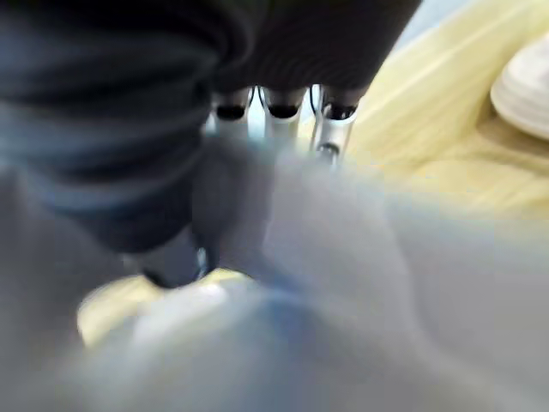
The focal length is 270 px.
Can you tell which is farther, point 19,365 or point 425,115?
point 425,115

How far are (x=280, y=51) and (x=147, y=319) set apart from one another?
12.0cm

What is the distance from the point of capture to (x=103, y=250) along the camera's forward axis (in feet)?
0.296

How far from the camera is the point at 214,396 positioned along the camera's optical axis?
9.7 cm

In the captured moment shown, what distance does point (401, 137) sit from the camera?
233 mm

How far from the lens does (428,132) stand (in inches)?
9.15

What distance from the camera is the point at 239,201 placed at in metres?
0.103

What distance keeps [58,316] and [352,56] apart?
0.123m

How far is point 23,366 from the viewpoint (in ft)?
0.300

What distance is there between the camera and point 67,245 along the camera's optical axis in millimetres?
88

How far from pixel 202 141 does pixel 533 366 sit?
0.127 metres

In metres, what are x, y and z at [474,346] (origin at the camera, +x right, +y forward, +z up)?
(0.073, 0.093, -0.044)

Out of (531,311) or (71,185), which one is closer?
(71,185)

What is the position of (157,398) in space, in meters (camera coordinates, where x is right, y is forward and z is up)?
(-0.037, 0.095, -0.063)

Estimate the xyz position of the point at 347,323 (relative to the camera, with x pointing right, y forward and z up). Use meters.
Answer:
(0.033, 0.103, -0.039)

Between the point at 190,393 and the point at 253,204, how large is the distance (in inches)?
2.83

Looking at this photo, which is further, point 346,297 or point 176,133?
point 346,297

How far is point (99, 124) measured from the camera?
2.06 inches

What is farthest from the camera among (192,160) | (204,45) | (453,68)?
(453,68)

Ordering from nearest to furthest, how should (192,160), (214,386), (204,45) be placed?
(204,45)
(192,160)
(214,386)

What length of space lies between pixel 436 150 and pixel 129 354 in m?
0.267

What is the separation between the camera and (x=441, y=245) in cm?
10.7

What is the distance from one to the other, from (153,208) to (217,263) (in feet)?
0.151
